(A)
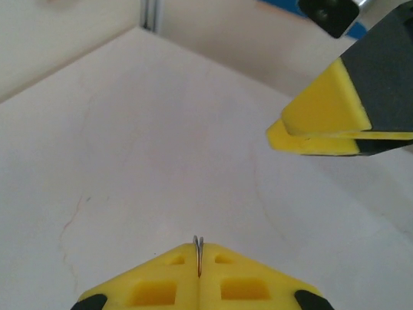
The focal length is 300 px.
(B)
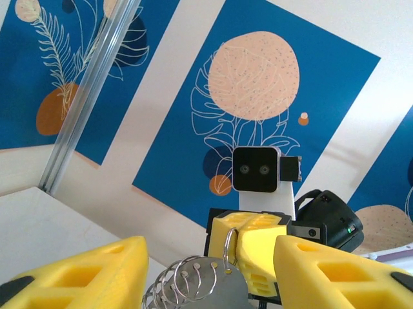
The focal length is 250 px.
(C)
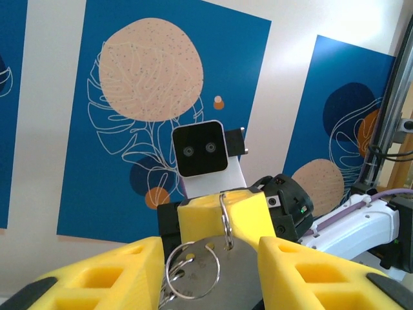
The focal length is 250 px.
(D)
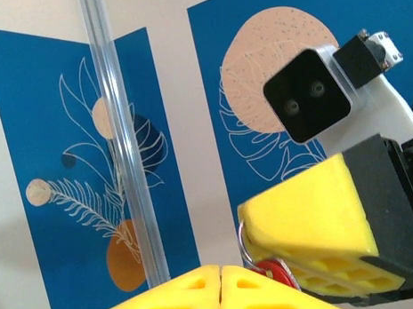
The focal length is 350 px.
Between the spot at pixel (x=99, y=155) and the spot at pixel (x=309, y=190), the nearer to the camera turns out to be the spot at pixel (x=309, y=190).
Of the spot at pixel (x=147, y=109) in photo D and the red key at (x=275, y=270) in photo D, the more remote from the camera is the spot at pixel (x=147, y=109) in photo D.
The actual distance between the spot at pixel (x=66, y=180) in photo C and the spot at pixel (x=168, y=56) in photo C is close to thirty-eight centimetres.
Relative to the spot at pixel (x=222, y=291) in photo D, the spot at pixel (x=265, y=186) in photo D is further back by sixty-four centimetres.
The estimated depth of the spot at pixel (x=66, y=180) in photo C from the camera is sixty-one centimetres.
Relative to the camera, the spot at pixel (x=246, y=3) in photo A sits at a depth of sixty-one centimetres.
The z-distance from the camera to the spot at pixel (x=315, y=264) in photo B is seven centimetres.
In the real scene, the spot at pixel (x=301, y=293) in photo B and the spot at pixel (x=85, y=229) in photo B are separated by seventy-one centimetres, point to point.
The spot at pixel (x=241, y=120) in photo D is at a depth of seventy-two centimetres.
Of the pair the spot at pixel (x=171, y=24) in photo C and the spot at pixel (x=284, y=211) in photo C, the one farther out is the spot at pixel (x=171, y=24) in photo C.
